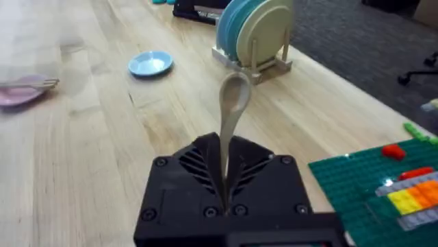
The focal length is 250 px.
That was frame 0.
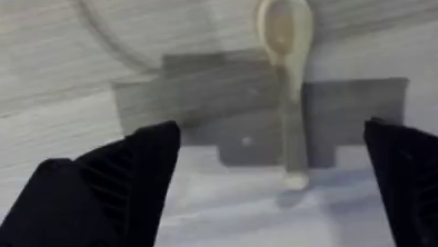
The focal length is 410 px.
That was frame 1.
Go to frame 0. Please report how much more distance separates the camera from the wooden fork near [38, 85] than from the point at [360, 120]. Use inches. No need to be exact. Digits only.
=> 2
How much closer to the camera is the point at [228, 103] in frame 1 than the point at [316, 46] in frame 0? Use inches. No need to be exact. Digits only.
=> 80
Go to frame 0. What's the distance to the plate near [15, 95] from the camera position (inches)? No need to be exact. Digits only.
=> 16
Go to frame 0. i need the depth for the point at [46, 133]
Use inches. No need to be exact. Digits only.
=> 13
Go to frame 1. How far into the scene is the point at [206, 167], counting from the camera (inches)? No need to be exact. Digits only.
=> 9
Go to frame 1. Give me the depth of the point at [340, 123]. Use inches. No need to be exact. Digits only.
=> 8
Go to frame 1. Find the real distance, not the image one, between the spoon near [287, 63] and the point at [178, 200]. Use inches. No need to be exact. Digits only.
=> 4
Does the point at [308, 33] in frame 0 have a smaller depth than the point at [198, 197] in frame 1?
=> No
